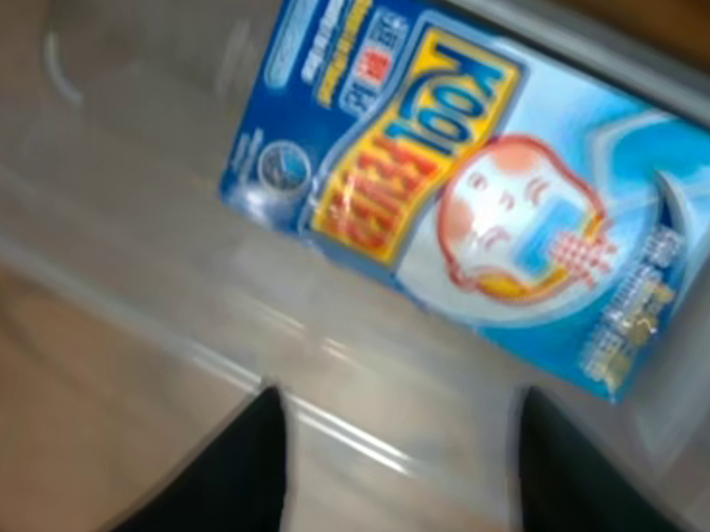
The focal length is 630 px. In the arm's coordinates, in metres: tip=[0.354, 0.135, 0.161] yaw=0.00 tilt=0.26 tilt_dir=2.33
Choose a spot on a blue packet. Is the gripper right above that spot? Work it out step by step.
Blue packet: pixel (469, 168)
Where the gripper would land: (472, 215)
Gap right in the image: about -0.001 m
Gap up in the image: about 0.017 m
Image right, in the arm's axes = (cos(yaw), sin(yaw)) = (cos(0.00), sin(0.00)) = (1.000, 0.000)
Image up, in the arm's axes = (-sin(yaw), cos(yaw)) = (0.000, 1.000)
Move = gap right * image right + gap up * image up = -0.001 * (1.000, 0.000) + 0.017 * (0.000, 1.000) = (-0.001, 0.017) m
New position = tip + move = (0.354, 0.135) + (-0.001, 0.017) = (0.353, 0.152) m
Distance to move = sqrt((-0.001)^2 + 0.017^2) = 0.017 m
Lined up (within 0.02 m)? 0.017 < 0.02, so yes
